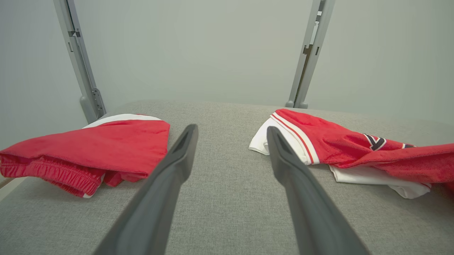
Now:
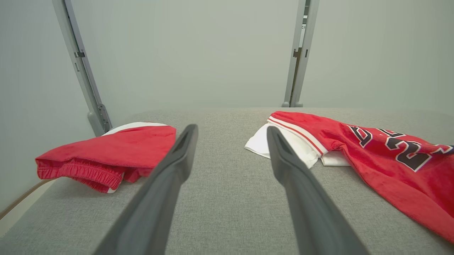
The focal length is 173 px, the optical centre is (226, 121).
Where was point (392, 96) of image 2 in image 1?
[402, 103]
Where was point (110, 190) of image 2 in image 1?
[85, 195]
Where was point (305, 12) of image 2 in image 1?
[320, 8]
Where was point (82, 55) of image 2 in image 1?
[77, 34]
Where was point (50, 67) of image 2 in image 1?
[40, 44]
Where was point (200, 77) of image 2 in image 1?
[202, 68]
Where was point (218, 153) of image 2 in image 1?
[216, 157]
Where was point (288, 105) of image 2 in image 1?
[293, 104]
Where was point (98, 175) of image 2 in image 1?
[71, 178]
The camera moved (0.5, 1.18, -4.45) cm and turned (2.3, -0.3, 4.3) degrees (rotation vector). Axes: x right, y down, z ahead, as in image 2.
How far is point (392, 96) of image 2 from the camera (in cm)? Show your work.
Match in image 1: (402, 103)
Lens distortion: too large to triangulate
Depth by eye ≈ 88.0 cm
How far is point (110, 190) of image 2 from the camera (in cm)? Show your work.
Match in image 1: (85, 195)
Lens distortion: small
Corrected for the turn = (85, 195) rotated by (-2.3, 0.3, -4.3) degrees = (90, 214)
Disparity in y = 214 - 190 = 24 px
Pixels from centre = 214 - 121 = 93 px
Depth = (focal length × move down - pixels from centre × move ahead) / disparity = (173 × 1.18 - 93 × (-4.45)) / 24 = (204.14 - (-413.85)) / 24 = 617.99 / 24 = 25.7 cm
